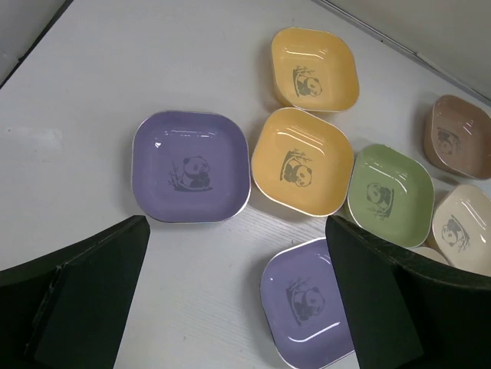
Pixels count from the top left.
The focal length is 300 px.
between the green plate near 391,192 and the lavender plate near 192,173, the one farther from the fingertips is the green plate.
From the camera's view, relative to the green plate near 391,192, the yellow plate near 302,157 is on the left.
